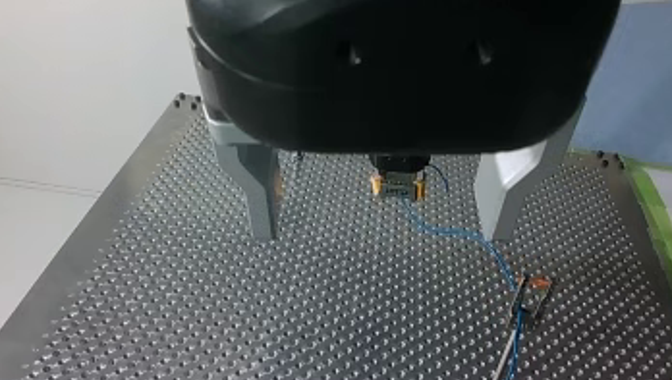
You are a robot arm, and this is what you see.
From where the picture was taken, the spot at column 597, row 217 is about 0.907 m away.
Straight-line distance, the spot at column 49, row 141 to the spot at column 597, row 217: 1.568 m.
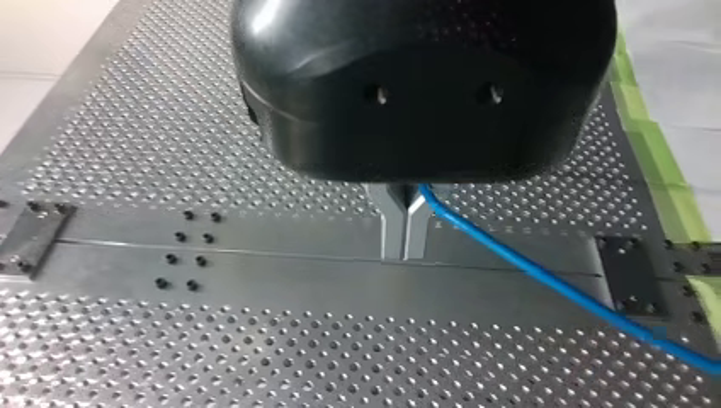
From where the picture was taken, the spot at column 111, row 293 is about 0.508 m away.
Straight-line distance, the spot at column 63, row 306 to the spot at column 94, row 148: 0.230 m.
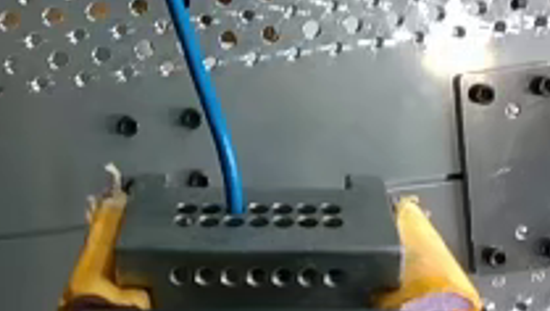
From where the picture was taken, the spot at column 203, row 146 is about 0.377 m away.
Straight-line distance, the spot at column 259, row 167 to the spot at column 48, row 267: 0.112 m.
